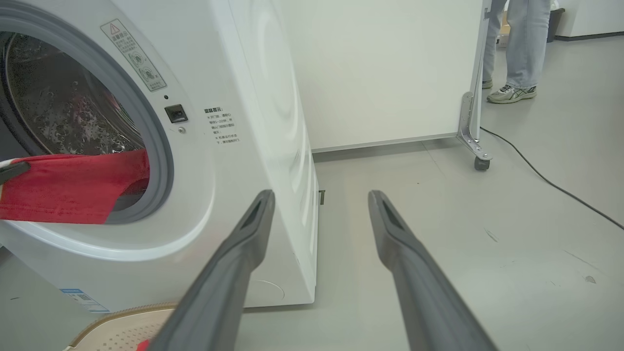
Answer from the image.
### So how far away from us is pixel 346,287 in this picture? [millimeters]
536 mm

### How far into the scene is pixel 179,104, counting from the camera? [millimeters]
274 mm

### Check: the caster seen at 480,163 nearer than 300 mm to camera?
No

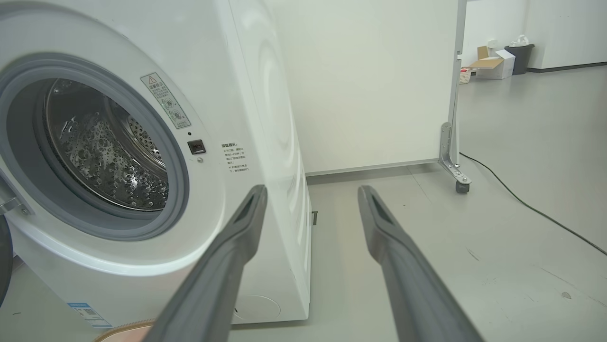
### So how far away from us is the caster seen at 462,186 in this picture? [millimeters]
809 mm

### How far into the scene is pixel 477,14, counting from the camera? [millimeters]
2202 mm

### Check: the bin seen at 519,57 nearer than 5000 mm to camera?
Yes

